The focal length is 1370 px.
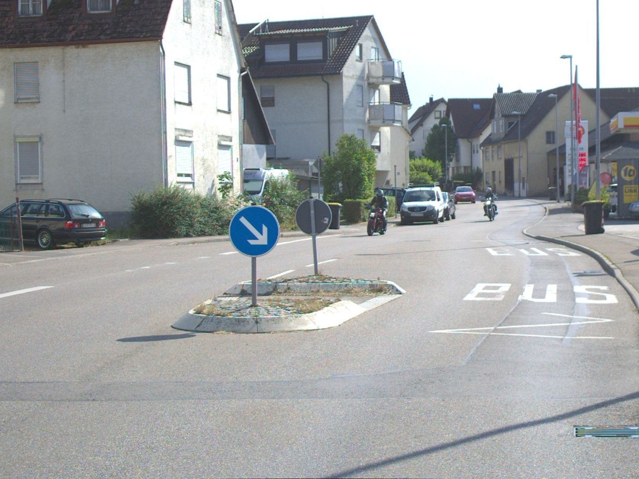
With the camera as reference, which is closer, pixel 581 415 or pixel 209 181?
pixel 581 415

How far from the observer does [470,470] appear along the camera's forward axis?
7.86 meters

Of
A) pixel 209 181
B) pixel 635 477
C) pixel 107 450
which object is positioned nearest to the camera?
pixel 635 477

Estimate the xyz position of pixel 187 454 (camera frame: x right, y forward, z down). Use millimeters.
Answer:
(-809, 8369, 1310)

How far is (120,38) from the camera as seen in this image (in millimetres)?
46220

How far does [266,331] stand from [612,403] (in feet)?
18.6

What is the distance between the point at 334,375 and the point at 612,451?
12.8ft

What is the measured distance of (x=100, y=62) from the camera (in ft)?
154

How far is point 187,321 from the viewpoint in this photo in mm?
16821

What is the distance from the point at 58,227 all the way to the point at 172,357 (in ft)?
94.4

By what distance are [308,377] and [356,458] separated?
12.3 ft

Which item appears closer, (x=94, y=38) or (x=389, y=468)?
(x=389, y=468)

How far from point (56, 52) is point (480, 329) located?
33857mm

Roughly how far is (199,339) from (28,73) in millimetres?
34370

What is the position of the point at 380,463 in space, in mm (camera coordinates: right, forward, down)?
(354, 8027, 1303)

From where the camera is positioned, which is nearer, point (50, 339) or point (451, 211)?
point (50, 339)

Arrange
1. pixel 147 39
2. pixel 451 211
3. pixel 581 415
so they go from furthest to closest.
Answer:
1. pixel 451 211
2. pixel 147 39
3. pixel 581 415

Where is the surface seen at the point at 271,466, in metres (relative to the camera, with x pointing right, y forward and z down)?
(-0.28, 8.04, 1.32)

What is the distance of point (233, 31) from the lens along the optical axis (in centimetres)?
5334

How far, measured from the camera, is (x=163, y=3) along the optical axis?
47107 millimetres

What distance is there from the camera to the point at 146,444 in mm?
8676

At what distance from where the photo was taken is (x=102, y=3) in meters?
47.4

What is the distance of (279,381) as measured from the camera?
11723 mm
